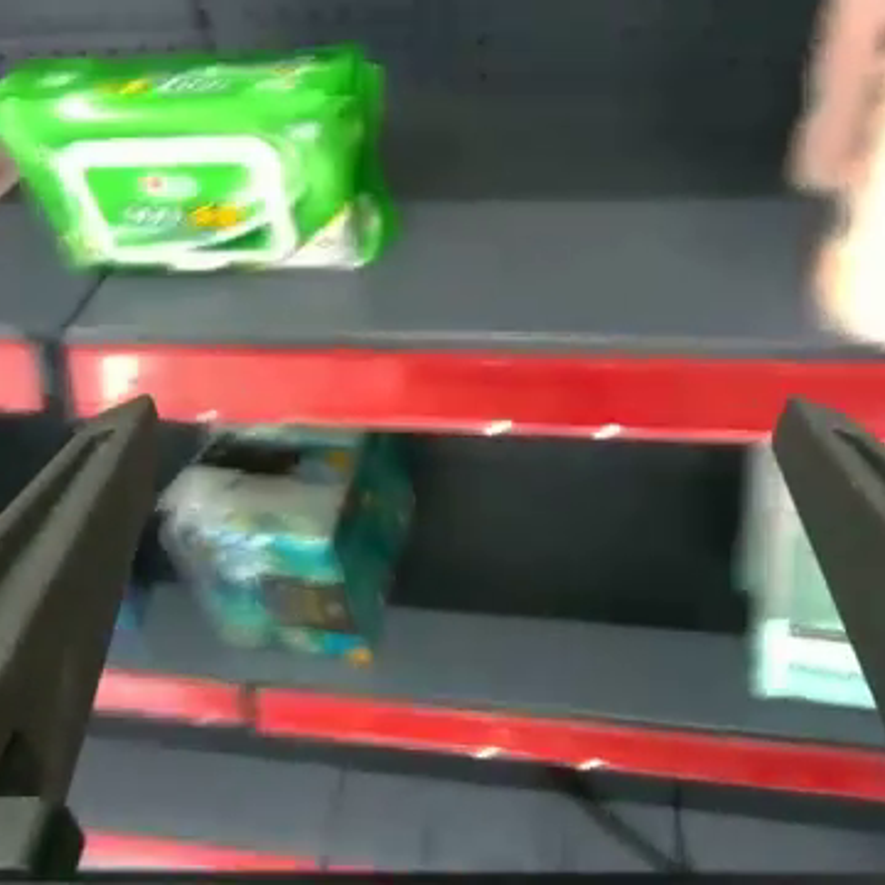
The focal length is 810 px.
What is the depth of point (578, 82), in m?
0.554
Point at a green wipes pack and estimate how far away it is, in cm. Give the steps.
Location: (180, 153)
Endpoints: (21, 171), (375, 155)
Span in pixels = √((375 − 21)² + (171 − 155)²) = 354 px
Actual span ≈ 18.5 cm
Depth = focal length × actual span / span in pixels = 810 × 18.5 / 354 = 42.3 cm
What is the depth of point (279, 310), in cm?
42.1
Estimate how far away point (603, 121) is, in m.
0.525
